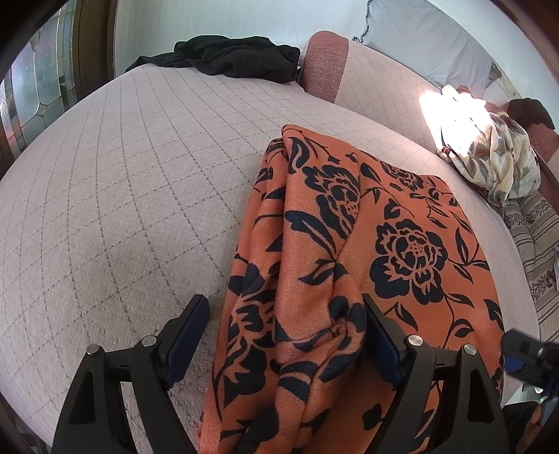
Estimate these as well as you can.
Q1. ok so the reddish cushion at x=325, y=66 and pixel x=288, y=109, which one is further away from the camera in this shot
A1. the reddish cushion at x=325, y=66

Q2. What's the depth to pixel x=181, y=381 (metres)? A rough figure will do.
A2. 0.09 m

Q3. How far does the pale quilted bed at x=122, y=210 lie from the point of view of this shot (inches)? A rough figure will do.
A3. 6 in

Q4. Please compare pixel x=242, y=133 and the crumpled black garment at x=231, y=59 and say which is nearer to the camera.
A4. pixel x=242, y=133

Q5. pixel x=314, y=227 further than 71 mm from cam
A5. yes

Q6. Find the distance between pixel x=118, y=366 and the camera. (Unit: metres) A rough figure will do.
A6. 0.06 m

